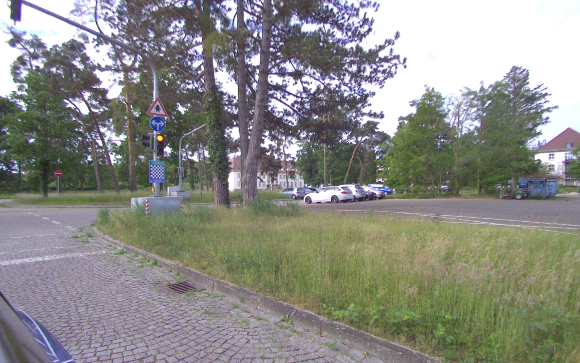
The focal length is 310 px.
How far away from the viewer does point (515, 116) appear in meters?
26.1

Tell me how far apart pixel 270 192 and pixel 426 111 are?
18.9 m

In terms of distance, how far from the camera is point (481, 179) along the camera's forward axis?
90.2 ft

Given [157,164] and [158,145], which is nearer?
[157,164]

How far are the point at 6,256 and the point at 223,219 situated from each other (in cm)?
601

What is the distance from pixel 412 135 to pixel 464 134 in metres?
6.06

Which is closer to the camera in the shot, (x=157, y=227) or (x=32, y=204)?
(x=157, y=227)

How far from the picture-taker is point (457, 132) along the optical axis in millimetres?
26039

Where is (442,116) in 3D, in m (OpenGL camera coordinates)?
(14.40, 5.95, -29.43)

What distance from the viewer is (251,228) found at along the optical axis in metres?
9.21

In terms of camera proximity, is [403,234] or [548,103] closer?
[403,234]

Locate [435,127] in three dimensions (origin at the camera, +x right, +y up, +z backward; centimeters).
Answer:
(1268, 453, -2704)

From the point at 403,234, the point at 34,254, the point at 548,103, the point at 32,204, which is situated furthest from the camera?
the point at 548,103

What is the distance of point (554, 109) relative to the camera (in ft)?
232

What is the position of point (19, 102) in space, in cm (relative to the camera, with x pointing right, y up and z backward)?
(-2794, 792, -3164)

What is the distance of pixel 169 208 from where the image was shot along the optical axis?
1028cm

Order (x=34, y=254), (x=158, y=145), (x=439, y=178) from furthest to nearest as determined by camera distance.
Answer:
(x=158, y=145) > (x=439, y=178) > (x=34, y=254)

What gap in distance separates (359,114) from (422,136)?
52.2 ft

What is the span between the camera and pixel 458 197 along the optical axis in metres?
28.3

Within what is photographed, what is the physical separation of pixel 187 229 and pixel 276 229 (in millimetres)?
2372

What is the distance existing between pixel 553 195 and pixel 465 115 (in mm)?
9296

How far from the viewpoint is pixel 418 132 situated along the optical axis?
97.9 ft

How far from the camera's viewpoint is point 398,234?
265 inches
